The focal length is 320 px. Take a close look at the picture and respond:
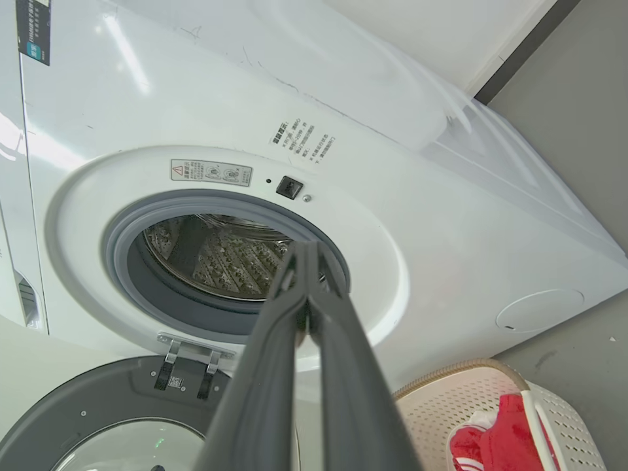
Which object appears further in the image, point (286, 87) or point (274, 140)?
point (274, 140)

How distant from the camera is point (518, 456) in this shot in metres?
0.41

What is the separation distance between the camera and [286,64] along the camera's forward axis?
0.27m

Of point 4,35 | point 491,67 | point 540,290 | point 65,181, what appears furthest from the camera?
point 491,67

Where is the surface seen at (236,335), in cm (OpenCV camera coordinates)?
(-14.0, 17.9, 56.9)

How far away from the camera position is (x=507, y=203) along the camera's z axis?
32.3 cm

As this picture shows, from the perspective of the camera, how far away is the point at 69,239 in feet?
1.29

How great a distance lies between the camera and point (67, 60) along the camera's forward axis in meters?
0.23

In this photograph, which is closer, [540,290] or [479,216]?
[479,216]

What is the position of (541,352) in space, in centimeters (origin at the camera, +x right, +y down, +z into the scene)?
(36.4, 18.8, 51.5)

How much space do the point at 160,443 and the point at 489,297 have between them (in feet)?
1.84

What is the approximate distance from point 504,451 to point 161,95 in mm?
581

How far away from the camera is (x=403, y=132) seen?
0.982ft

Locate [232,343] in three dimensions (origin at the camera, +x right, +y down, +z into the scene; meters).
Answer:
(-0.150, 0.198, 0.583)

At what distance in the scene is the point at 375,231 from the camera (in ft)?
1.22

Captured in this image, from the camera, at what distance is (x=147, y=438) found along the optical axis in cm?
51.4

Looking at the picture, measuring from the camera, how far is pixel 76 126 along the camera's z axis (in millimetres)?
268

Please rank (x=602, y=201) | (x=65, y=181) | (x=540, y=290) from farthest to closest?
(x=602, y=201)
(x=540, y=290)
(x=65, y=181)

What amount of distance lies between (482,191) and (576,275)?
0.680 ft

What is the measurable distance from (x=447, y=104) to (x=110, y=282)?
1.960 feet

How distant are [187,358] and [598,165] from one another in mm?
795

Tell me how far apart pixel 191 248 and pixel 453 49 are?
791 mm

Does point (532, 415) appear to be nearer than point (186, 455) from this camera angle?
Yes
